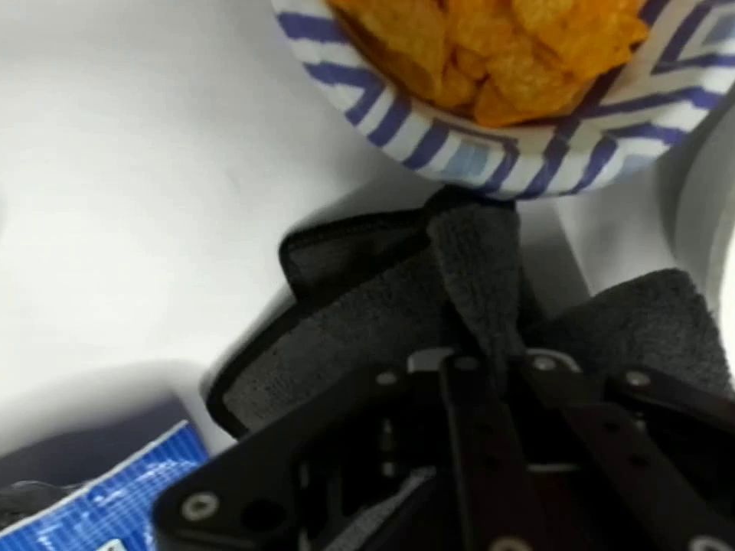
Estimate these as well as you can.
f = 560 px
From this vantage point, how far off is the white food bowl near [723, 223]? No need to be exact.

Roughly 17 cm.

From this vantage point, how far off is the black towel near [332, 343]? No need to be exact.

Roughly 18 cm.

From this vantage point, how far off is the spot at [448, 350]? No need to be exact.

Roughly 15 cm.

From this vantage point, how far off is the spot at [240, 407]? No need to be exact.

Roughly 20 cm.

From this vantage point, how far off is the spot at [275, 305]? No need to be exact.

Roughly 20 cm.

